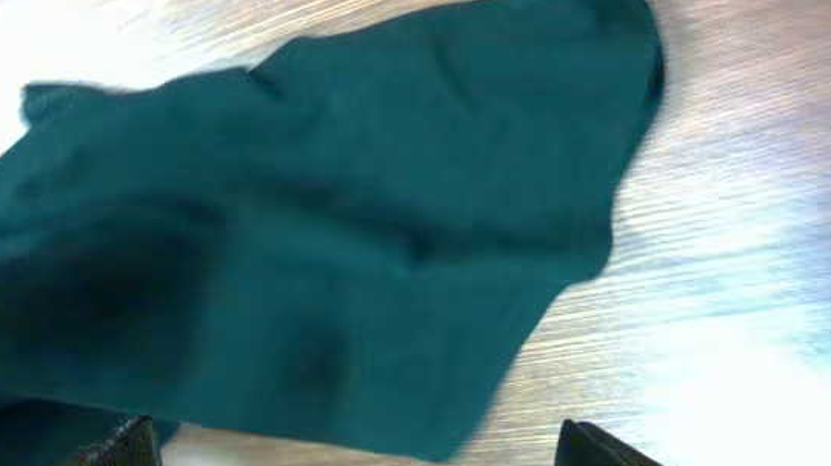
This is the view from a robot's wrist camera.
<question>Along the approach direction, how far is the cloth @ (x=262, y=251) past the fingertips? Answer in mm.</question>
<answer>178 millimeters</answer>
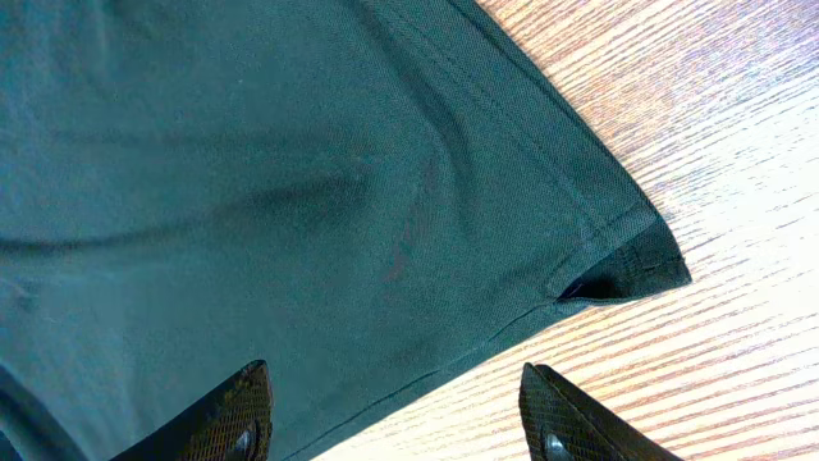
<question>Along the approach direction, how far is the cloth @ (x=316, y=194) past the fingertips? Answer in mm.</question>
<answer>110 millimeters</answer>
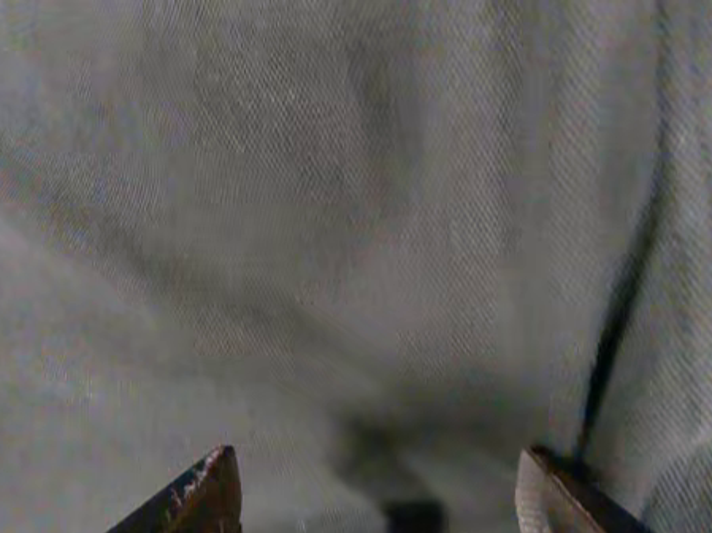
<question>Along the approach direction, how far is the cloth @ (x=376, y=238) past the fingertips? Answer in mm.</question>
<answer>23 millimeters</answer>
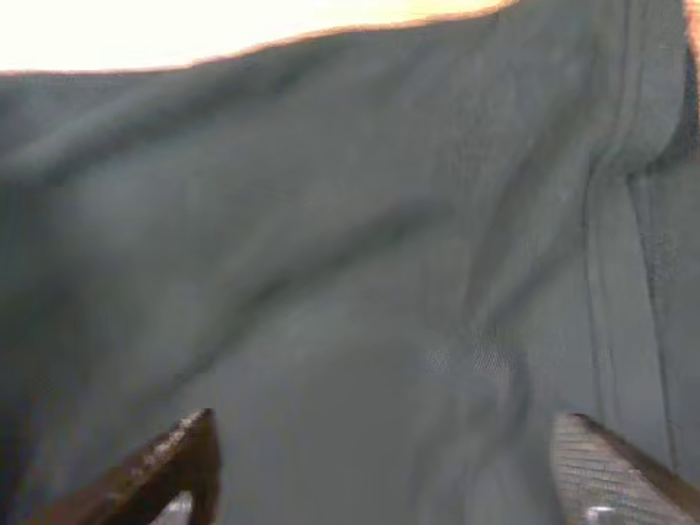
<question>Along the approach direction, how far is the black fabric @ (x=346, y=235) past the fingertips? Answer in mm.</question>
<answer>103 millimeters</answer>
